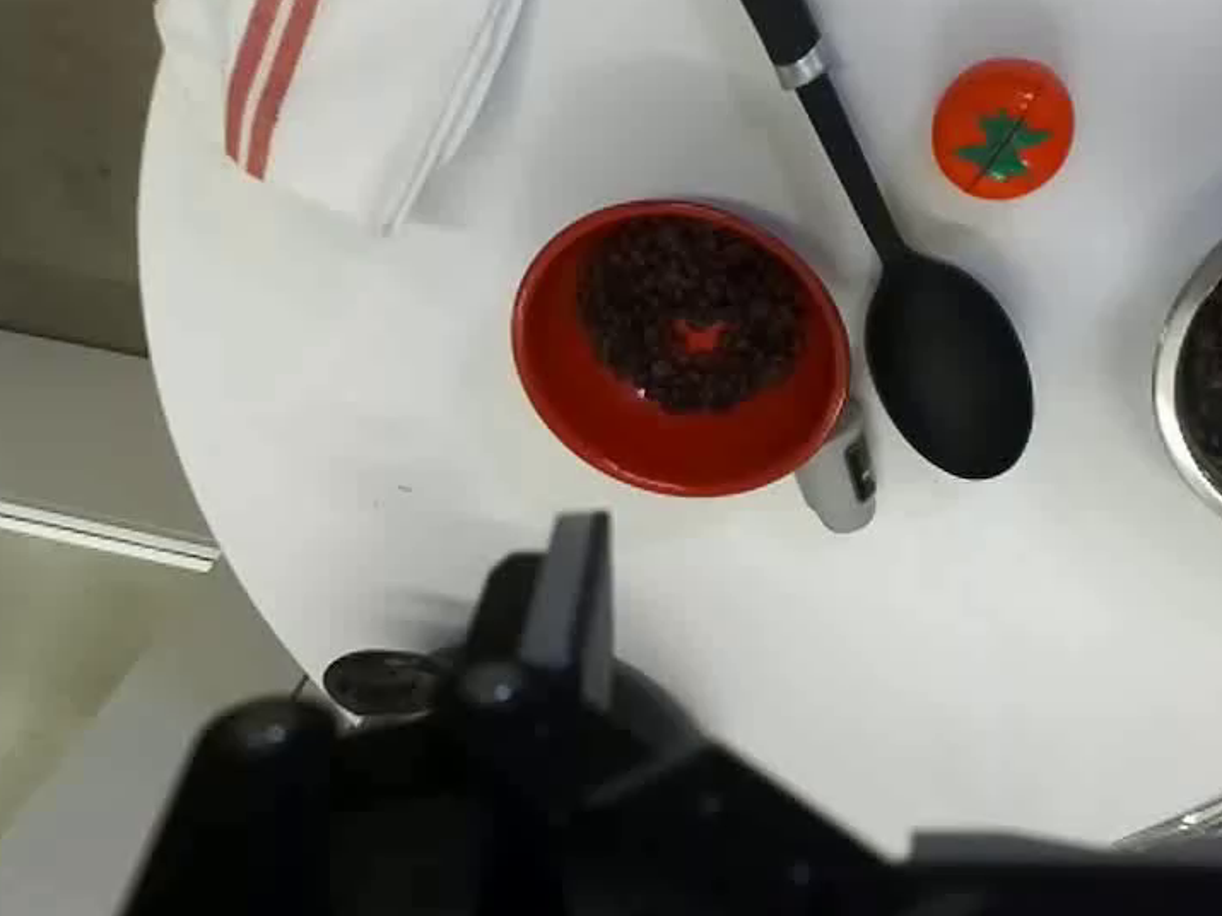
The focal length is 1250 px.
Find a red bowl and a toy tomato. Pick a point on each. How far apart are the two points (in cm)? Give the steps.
Red bowl: at (686, 455), depth ≈ 65.1 cm
Toy tomato: at (1005, 118), depth ≈ 50.9 cm
Offset in the image plane ≈ 19.4 cm
Depth offset = 65.1 - 50.9 = 14.2 cm
Straight-line distance = √(offset in the image plane² + depth offset²) = √(19.4² + 14.2²) = 24.0 cm
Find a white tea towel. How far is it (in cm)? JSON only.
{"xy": [344, 7], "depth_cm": 54.5}
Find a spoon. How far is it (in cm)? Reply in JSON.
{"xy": [944, 349], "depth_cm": 58.4}
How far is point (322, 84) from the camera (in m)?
0.557
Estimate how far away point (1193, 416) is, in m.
0.540
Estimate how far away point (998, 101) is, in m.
0.508
